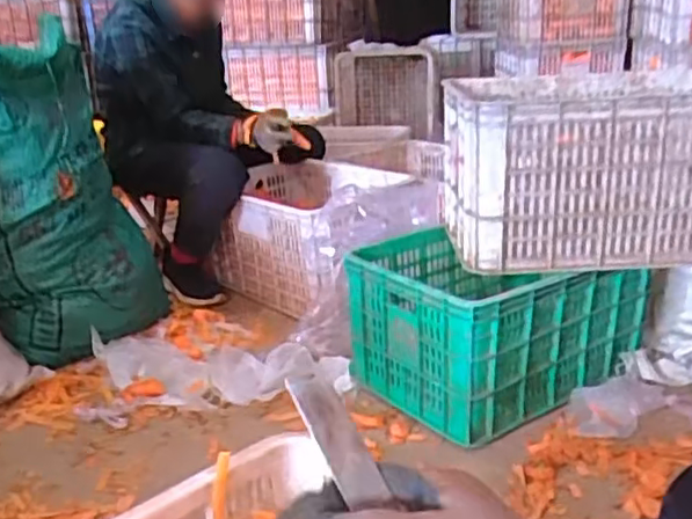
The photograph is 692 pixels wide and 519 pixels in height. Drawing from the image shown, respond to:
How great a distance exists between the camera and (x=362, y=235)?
5.170ft

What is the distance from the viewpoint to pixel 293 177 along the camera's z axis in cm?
204.4

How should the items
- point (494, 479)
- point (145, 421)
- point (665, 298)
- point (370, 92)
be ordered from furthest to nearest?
point (370, 92) > point (665, 298) > point (145, 421) > point (494, 479)

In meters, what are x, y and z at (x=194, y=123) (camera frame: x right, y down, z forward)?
(-0.393, -0.351, 1.902)

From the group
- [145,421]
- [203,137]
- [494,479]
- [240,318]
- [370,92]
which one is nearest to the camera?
[494,479]

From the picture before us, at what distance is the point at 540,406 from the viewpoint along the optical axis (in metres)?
1.258

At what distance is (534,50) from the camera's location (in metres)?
2.358

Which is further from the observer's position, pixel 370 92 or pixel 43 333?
pixel 370 92

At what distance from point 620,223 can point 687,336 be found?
35.6 centimetres

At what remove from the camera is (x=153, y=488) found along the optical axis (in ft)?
3.773

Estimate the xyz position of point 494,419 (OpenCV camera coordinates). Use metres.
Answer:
(0.238, 0.259, 1.186)

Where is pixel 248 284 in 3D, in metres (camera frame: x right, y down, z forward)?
(-0.246, 0.063, 1.853)

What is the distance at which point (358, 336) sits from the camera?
136.5 centimetres

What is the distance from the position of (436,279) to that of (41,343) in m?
0.819

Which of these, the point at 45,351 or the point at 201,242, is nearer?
the point at 45,351

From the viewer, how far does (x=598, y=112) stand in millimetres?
1132

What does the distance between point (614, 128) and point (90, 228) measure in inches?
40.19

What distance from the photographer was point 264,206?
5.570ft

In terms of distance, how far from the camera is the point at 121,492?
1128mm

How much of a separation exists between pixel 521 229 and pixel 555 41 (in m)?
1.340

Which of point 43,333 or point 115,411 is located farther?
point 43,333

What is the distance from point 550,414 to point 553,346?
116 mm

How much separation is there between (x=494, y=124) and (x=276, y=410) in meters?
0.619
